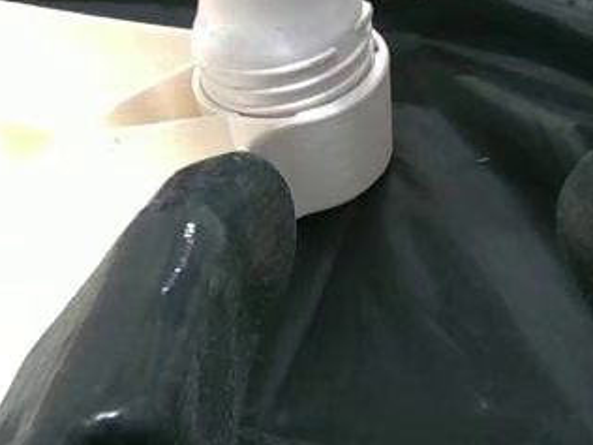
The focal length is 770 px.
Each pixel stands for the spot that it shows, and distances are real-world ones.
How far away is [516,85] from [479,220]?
60 mm

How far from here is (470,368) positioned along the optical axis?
170 millimetres

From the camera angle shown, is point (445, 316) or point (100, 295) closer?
point (100, 295)

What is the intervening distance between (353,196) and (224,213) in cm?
13.3

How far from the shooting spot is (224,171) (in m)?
0.090

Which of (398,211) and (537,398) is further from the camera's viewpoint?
(398,211)

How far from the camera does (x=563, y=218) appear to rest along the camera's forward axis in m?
0.099

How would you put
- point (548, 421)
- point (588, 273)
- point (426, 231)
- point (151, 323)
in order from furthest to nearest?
point (426, 231) → point (548, 421) → point (588, 273) → point (151, 323)

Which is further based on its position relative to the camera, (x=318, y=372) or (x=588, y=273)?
(x=318, y=372)

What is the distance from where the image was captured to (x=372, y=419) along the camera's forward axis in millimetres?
167

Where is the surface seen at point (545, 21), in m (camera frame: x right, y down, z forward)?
(0.082, -0.066, 0.239)

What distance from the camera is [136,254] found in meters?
0.071

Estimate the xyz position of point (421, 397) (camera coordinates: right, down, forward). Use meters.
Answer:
(0.027, 0.038, 0.168)

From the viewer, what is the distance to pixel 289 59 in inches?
7.09

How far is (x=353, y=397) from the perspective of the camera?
0.172 meters

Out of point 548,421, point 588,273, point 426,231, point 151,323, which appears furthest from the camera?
point 426,231

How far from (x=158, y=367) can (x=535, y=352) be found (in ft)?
0.413

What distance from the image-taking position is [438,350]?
175mm

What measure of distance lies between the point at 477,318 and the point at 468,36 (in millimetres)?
116

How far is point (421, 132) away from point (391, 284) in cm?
5.9

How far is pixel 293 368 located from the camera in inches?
7.11

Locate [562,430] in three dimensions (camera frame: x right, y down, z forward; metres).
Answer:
(0.054, 0.042, 0.156)
